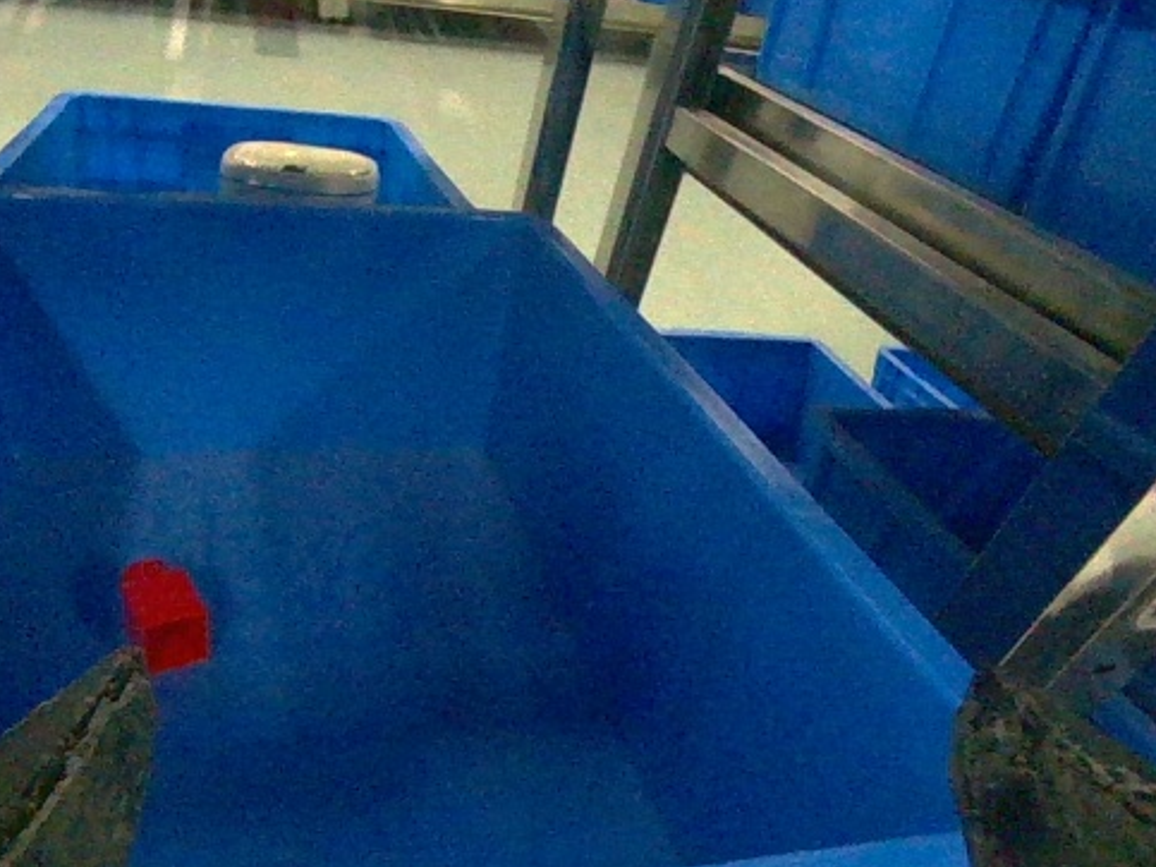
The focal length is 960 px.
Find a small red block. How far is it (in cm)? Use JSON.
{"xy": [166, 609], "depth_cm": 46.0}
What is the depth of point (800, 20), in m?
1.012
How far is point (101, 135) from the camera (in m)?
0.920
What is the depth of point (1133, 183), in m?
0.600
